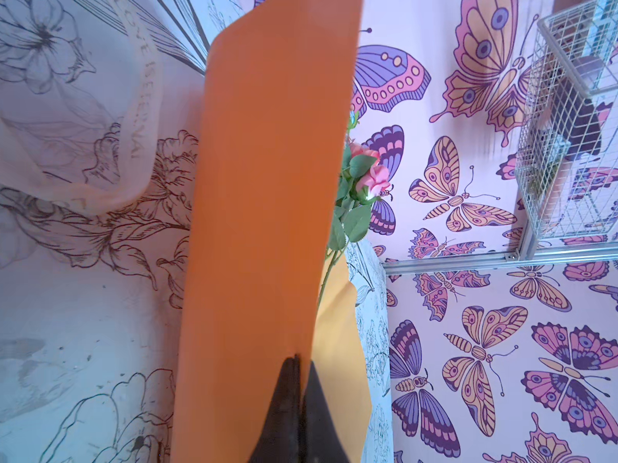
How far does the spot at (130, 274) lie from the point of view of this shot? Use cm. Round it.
17 cm
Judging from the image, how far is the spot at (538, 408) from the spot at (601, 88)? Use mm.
727 mm
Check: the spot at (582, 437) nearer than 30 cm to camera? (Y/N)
N
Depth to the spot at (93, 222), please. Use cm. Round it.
15 cm
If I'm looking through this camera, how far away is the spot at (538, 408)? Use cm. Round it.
67 cm
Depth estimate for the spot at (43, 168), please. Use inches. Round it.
5 in
